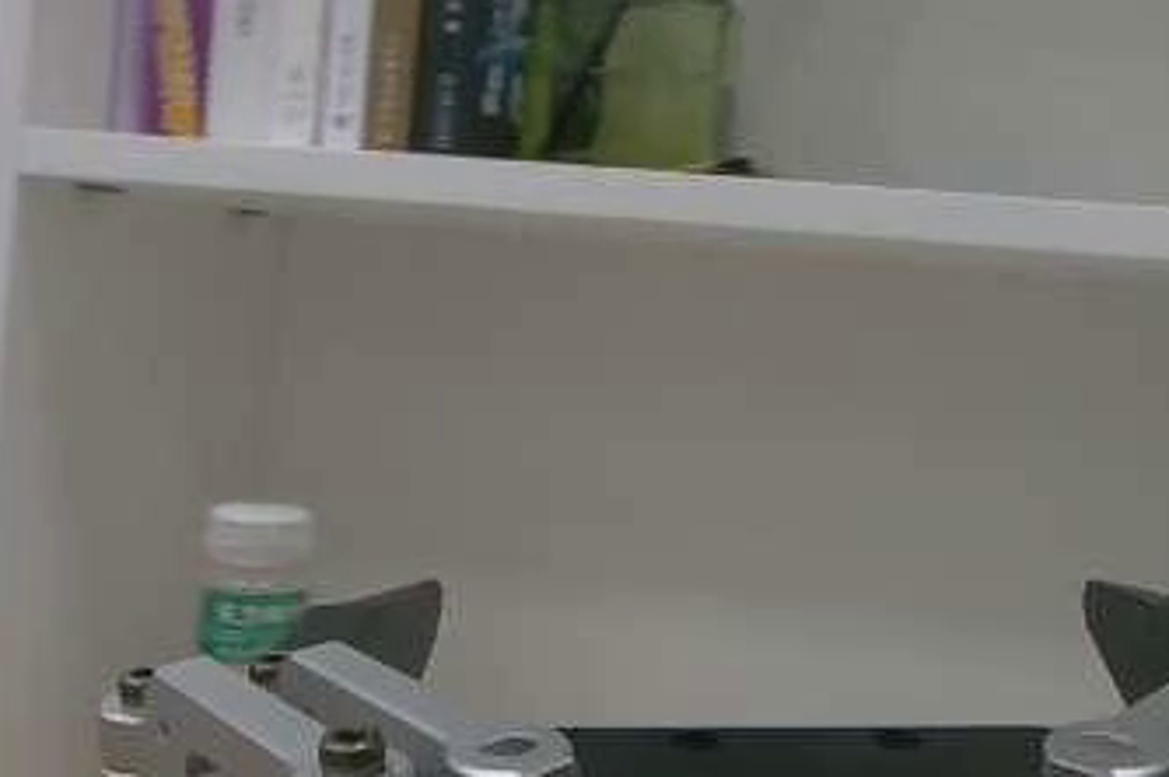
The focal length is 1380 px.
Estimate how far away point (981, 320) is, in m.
0.71
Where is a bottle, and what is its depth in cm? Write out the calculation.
Pixel: (257, 537)
Opposite edges: (205, 580), (307, 586)
Span in pixels = √((307 - 205)² + (586 - 580)²) = 102 px
True span ≈ 3.8 cm
Distance = focal length × true span / span in pixels = 1380 × 3.8 / 102 = 51.4 cm
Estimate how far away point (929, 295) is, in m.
0.71
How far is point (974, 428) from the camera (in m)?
0.71
